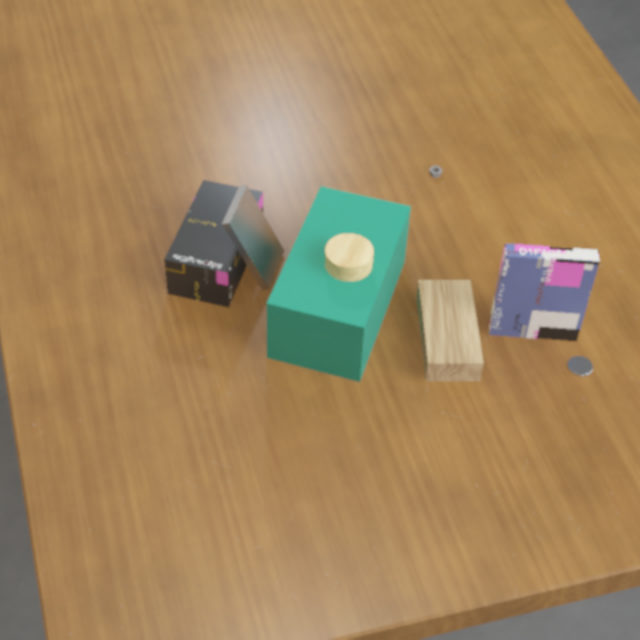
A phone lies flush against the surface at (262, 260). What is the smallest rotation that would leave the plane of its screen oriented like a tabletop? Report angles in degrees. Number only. 65
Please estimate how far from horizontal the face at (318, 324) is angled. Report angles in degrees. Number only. 90
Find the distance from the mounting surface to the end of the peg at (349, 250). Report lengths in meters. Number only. 0.015
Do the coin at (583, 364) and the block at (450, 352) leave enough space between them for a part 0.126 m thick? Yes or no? No
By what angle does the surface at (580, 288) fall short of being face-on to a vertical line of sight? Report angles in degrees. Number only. 90
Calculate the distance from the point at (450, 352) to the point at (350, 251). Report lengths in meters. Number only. 0.108
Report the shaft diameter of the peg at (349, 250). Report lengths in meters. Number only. 0.036
